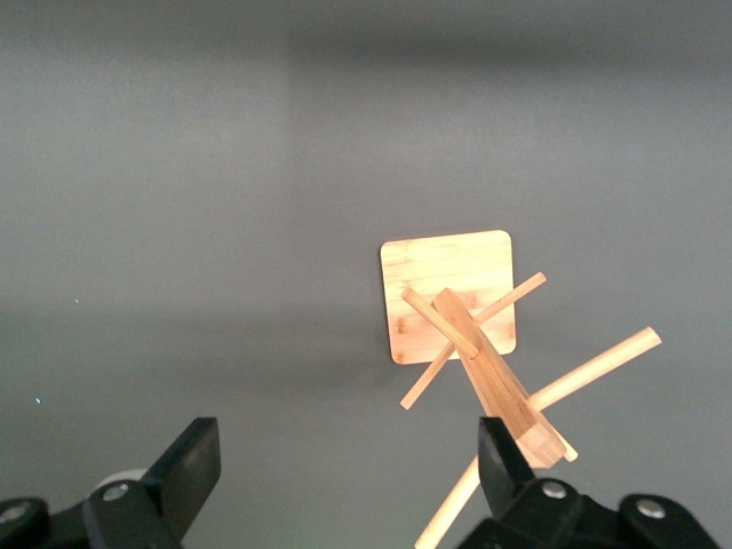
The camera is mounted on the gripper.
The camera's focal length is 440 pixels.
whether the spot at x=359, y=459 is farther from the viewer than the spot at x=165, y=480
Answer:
Yes.
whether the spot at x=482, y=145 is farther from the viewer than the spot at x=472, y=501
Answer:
No.
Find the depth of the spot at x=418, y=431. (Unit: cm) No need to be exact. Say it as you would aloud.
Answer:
Sixty centimetres.
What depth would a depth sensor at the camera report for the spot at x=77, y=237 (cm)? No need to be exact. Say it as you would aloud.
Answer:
Fifty-six centimetres.
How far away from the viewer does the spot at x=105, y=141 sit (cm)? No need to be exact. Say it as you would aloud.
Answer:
Fifty-four centimetres.
